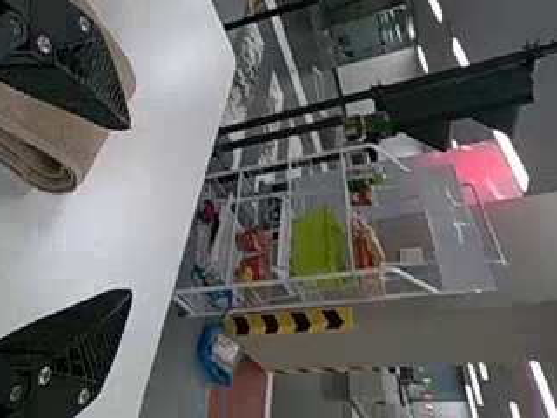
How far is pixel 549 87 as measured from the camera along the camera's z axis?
3821 mm

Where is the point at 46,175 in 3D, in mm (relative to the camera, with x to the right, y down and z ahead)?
(-206, -30, 330)

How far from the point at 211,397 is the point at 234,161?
1623 mm

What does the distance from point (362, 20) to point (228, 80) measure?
421.02 inches

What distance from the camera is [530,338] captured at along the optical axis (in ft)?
6.947

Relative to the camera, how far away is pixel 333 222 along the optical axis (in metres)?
1.765

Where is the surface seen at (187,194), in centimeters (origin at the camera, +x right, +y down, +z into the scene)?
(-14.3, -2.3, 59.1)

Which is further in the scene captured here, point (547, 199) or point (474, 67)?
point (547, 199)

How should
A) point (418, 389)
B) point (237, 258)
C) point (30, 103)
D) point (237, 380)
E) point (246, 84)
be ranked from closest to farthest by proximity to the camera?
1. point (30, 103)
2. point (237, 258)
3. point (237, 380)
4. point (246, 84)
5. point (418, 389)

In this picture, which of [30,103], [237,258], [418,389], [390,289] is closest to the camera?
[30,103]

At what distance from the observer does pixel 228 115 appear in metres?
2.976

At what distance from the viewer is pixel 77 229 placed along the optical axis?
37.5 cm

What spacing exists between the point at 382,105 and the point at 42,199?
2.036 meters

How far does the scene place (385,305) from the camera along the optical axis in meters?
2.125

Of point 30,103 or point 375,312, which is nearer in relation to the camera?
point 30,103

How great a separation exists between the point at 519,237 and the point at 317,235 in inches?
48.66

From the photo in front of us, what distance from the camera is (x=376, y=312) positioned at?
6.986 feet

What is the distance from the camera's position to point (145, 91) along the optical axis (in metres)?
0.529

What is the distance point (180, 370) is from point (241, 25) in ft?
5.757

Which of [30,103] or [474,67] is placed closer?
[30,103]

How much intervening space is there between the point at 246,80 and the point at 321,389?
11.690ft

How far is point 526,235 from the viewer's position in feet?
6.813

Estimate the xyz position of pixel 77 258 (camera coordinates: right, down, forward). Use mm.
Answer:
(-199, 49, 369)
